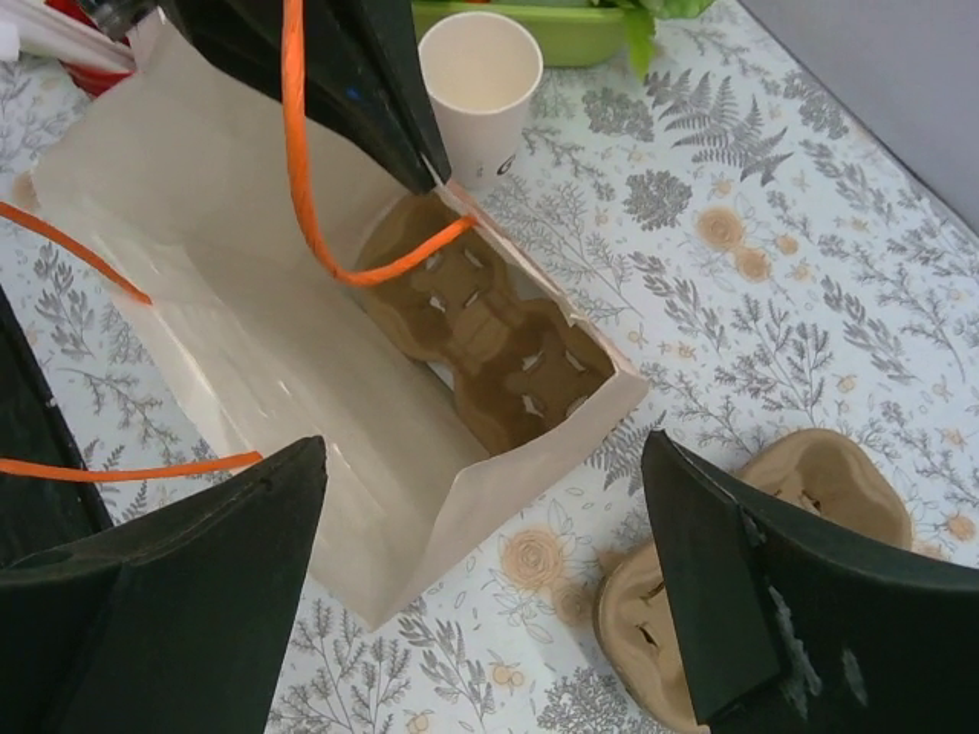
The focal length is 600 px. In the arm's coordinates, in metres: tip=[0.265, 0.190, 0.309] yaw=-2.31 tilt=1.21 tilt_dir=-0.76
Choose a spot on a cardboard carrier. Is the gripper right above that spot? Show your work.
Cardboard carrier: at (490, 329)
Where the gripper would land: (472, 537)
Offset right in the image ≈ 0.010 m
Offset up in the image ≈ 0.139 m
Image right, in the arm's axes = (cos(yaw), sin(yaw)) = (cos(-2.31), sin(-2.31)) = (-0.674, -0.739)
Image up, in the arm's axes = (-sin(yaw), cos(yaw)) = (0.739, -0.674)
Move = offset right × image right + offset up × image up = 0.010 × (-0.674, -0.739) + 0.139 × (0.739, -0.674) = (0.096, -0.101) m
Target = tip + move = (0.265, 0.190) + (0.096, -0.101) = (0.361, 0.089) m
Distance to move = √(0.096² + (-0.101)²) = 0.139 m
Lined up (within 0.02 m)? 0.139 ≥ 0.02, so no
